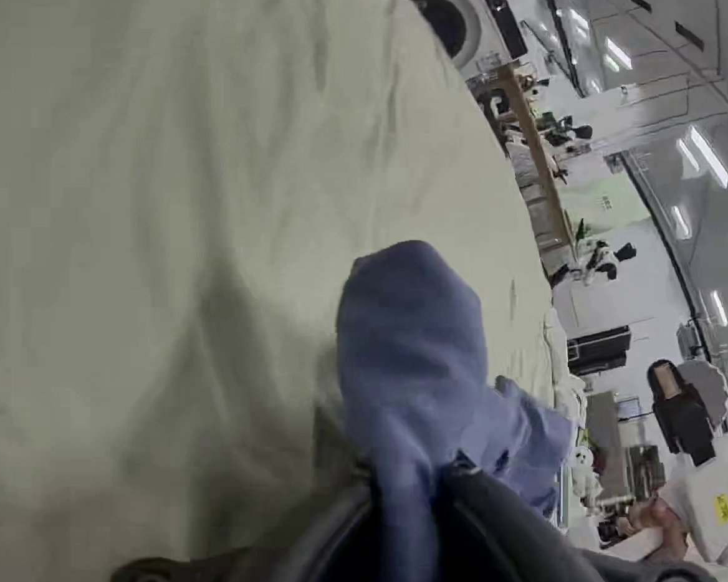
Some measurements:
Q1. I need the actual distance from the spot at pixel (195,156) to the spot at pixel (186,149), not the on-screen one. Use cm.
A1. Somewhere around 0.5 centimetres.

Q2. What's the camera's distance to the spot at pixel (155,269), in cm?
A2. The spot at pixel (155,269) sits about 11.5 centimetres away.

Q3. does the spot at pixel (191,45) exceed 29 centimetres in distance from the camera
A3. No

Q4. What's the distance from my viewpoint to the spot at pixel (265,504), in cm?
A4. It's 12.9 centimetres away.

